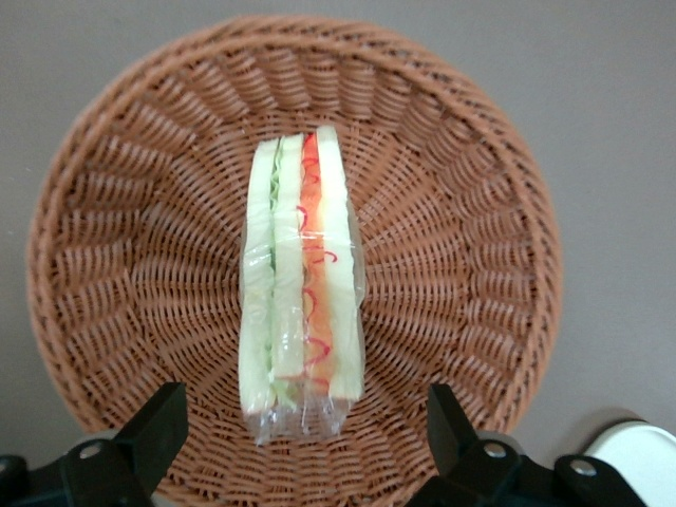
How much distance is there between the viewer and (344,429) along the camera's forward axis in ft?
0.93

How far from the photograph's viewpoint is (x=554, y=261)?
222mm

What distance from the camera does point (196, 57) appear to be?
20.1 centimetres

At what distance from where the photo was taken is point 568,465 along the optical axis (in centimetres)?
9.7

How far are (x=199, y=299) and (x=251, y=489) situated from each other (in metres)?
0.13

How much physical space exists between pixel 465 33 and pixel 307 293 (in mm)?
202

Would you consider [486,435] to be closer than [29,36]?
Yes

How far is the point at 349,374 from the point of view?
0.521ft

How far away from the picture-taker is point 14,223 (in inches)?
10.56

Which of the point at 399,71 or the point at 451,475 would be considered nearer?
the point at 451,475

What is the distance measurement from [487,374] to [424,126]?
0.501 ft

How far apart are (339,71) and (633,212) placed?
0.22 m

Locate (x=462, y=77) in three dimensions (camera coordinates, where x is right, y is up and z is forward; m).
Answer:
(0.061, 0.091, 0.205)

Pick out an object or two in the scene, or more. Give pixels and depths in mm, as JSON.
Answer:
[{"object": "basket", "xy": [138, 255], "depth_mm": 263}]

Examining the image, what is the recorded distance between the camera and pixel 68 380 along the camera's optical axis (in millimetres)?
231

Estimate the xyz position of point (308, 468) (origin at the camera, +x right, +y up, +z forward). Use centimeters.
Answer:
(-2.1, -13.9, 27.1)

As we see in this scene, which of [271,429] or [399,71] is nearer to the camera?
[271,429]

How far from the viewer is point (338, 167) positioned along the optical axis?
0.652ft
